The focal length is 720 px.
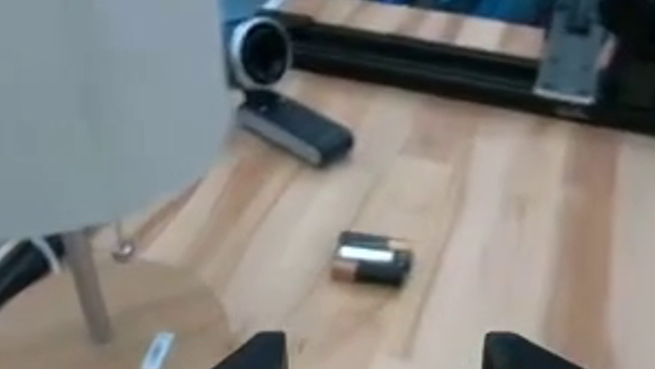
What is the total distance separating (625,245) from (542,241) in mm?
60

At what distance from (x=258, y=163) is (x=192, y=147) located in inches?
12.42

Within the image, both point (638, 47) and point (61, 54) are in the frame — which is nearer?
point (61, 54)

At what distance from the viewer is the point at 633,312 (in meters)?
0.464

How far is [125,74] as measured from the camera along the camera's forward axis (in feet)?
0.773

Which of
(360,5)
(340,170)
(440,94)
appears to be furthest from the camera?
(360,5)

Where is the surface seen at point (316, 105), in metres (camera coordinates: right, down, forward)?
(-0.011, -0.071, 0.670)

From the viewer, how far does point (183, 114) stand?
265 millimetres

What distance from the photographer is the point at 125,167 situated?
25.1 cm

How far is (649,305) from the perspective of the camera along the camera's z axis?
1.536 ft

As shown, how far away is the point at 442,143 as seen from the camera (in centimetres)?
62.1

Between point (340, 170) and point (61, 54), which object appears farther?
point (340, 170)

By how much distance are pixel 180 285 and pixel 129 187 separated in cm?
18.0

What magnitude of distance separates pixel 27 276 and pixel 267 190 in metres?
0.187

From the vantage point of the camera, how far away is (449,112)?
66.4cm

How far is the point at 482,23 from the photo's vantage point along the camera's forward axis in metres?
0.812

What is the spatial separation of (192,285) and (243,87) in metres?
0.248

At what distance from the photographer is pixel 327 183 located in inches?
22.39

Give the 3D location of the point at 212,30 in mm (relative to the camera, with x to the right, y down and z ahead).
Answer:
(-43, -56, 271)

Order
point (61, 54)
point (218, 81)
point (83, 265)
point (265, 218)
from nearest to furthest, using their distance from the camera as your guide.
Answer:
point (61, 54) < point (218, 81) < point (83, 265) < point (265, 218)

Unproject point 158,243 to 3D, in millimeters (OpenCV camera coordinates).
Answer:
(-119, 42, 506)

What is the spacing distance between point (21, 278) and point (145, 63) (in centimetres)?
27.4

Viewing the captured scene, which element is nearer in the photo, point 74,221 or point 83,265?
point 74,221
